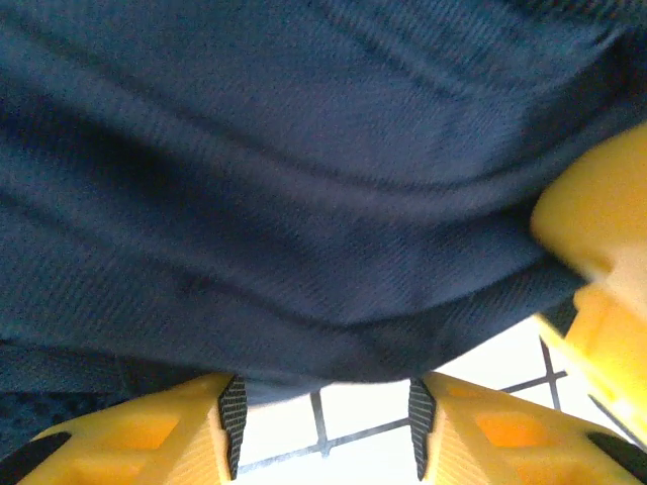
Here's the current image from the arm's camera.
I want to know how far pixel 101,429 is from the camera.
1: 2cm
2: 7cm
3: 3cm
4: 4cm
2
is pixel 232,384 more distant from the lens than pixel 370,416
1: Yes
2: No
2
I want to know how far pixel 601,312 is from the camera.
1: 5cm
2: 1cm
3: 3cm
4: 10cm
4
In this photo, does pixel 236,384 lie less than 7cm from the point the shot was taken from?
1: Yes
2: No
2
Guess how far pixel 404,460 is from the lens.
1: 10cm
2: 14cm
2
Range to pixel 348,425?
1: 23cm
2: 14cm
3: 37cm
2
